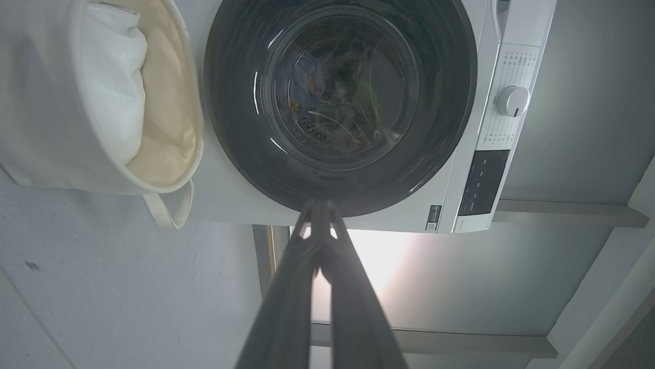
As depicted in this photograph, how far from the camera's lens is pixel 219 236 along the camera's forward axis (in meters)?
1.07

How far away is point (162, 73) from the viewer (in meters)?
0.46

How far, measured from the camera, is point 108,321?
53.6 centimetres

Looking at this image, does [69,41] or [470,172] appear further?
[470,172]

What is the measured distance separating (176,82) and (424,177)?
50.4 cm

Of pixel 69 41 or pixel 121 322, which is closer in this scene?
pixel 69 41

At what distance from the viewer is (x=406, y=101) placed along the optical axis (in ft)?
1.57

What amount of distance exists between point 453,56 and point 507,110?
0.494ft

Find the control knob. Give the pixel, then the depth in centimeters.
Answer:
(512, 101), 43.9 centimeters

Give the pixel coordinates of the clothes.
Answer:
[306,84]

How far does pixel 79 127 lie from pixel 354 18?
0.43 meters

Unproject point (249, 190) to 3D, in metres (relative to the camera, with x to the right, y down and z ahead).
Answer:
(-0.175, 0.029, 0.580)

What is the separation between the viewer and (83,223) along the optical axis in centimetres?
47.4

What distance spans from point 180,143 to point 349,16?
388mm

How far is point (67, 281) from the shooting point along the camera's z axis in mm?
444

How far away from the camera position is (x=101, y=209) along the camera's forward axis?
509 mm

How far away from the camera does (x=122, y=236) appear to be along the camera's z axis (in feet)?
1.87

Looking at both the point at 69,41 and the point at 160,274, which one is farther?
the point at 160,274

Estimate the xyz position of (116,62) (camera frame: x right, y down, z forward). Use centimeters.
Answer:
(-35.3, -19.6, 41.1)
